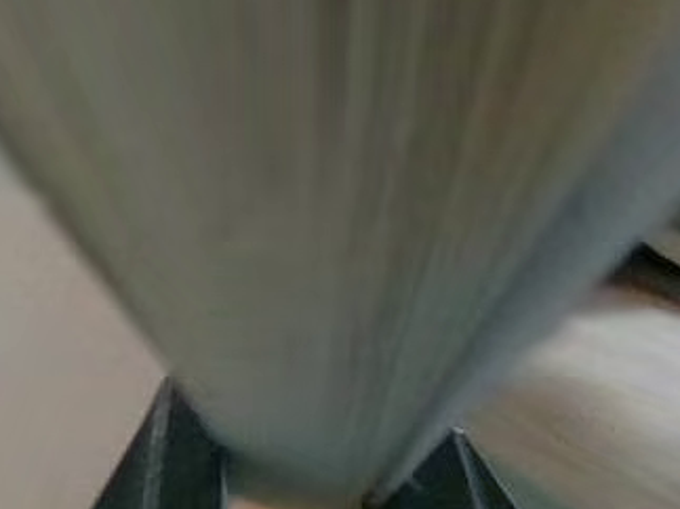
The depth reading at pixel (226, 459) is 3.0 inches.
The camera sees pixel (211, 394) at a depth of 3.1 inches.
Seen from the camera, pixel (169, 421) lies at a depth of 3.1 inches.
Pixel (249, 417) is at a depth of 3.0 inches.
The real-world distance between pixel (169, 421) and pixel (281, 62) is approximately 1.6 inches.
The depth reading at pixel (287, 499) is 3.2 inches.
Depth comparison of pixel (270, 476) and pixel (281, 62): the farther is pixel (270, 476).
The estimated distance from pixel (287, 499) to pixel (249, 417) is 0.4 inches.
